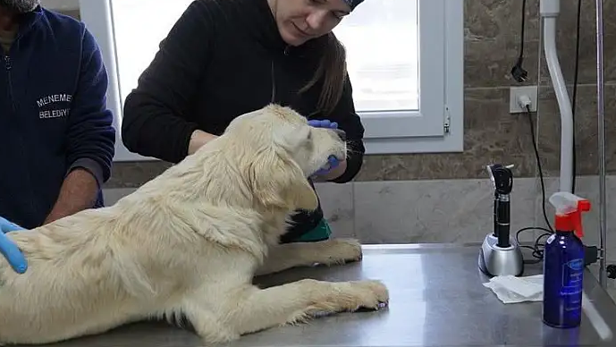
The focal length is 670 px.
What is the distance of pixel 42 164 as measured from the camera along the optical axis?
1.91 meters

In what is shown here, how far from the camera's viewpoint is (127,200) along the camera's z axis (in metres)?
1.51

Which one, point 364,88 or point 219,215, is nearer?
point 219,215

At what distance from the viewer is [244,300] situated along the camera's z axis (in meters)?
1.43

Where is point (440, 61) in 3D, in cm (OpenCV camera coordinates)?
(53, -45, 269)

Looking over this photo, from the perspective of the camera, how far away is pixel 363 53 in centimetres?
281

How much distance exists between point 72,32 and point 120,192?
1.00 meters

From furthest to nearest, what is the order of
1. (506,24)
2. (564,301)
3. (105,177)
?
(506,24)
(105,177)
(564,301)

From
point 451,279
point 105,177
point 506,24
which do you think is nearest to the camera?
point 451,279

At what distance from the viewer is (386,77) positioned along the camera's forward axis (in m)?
2.81

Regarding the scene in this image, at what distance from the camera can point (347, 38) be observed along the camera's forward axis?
2.79 metres

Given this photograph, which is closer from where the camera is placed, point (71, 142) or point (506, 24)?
point (71, 142)

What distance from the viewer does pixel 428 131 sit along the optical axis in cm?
275

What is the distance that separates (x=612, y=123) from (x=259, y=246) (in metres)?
1.84

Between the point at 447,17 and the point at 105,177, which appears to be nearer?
the point at 105,177

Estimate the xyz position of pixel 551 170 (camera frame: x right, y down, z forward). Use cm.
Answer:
(100, -1, 275)

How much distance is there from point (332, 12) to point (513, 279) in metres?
0.82

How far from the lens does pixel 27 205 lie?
1.90 m

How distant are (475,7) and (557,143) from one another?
65cm

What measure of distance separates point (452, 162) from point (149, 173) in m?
1.28

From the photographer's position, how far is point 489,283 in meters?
1.63

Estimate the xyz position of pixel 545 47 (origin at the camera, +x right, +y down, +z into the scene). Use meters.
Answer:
(0.79, -0.42, 2.22)

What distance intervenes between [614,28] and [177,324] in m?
2.09
